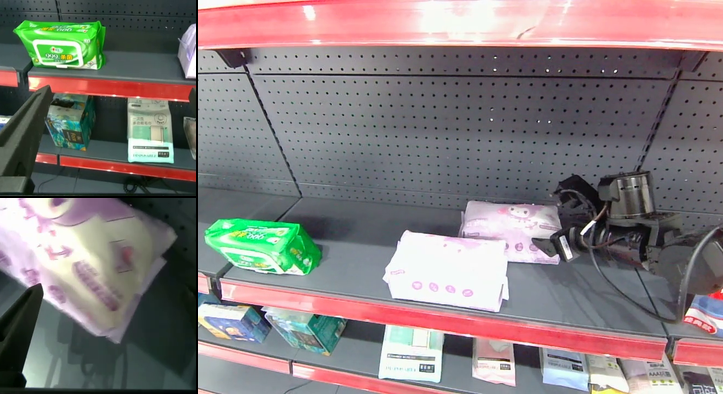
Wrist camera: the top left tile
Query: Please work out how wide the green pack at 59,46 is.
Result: Approx. 107 mm
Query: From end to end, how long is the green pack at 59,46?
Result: Approx. 183 mm
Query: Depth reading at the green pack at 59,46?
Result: Approx. 401 mm
